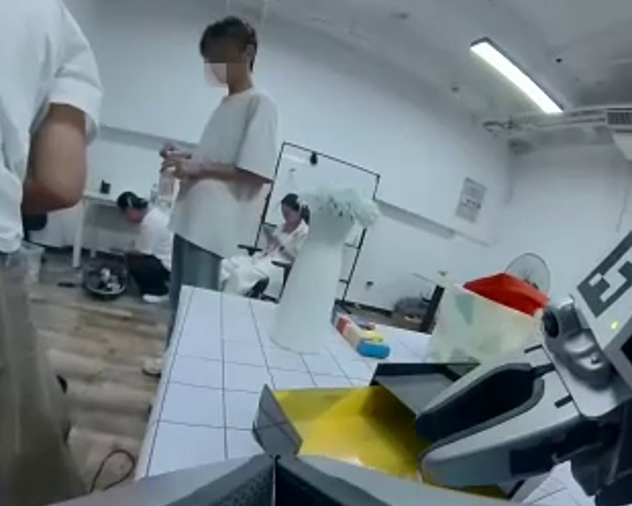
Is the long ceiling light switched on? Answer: Yes, the long ceiling light is switched on.
Estimate depth: the yellow container @ (355, 427). Answer: 33 centimetres.
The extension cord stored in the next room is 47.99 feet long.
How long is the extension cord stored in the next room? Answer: The extension cord is 47.99 feet long.
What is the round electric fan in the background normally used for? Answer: Cooling
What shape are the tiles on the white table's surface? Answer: Square or rectangular
farther from camera: the point at (213, 192) than the point at (49, 66)? Answer: Yes.
